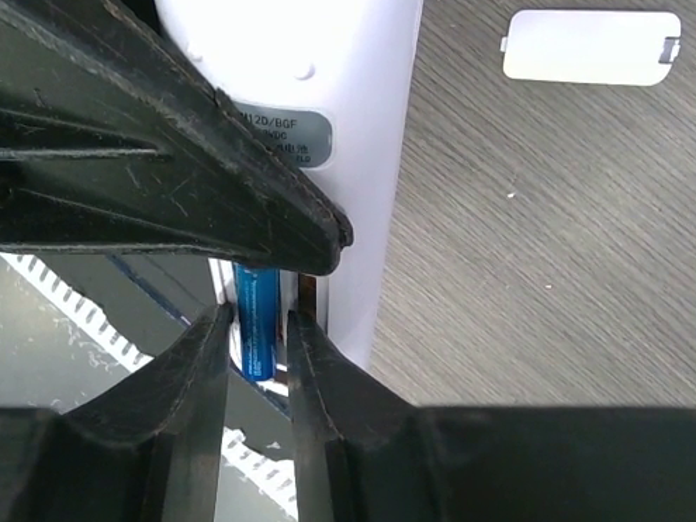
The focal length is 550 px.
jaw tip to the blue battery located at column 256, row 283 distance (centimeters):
2.2
